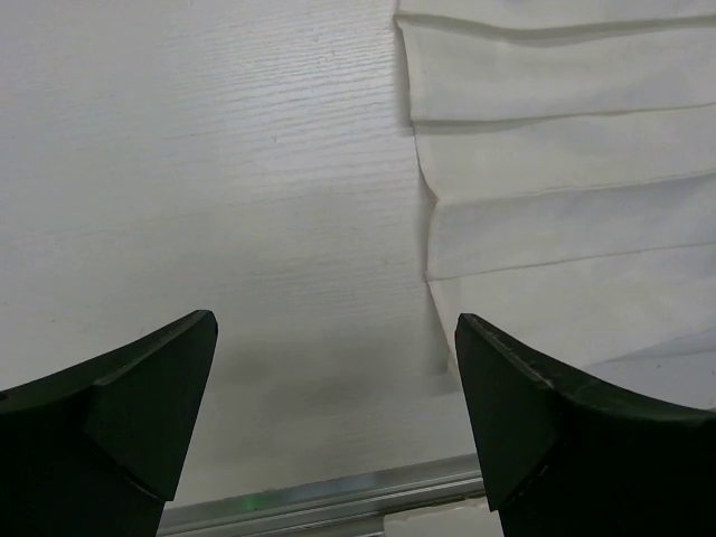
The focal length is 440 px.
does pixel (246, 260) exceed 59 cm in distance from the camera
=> No.
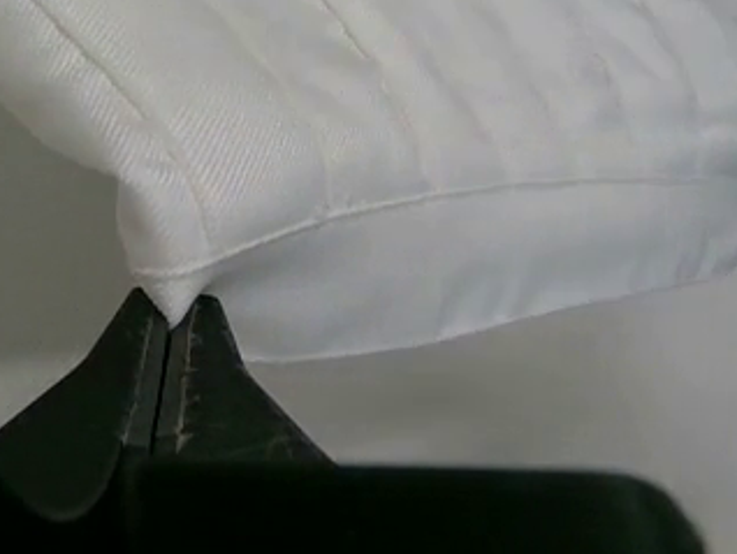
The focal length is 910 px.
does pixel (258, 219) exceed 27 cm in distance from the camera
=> No.
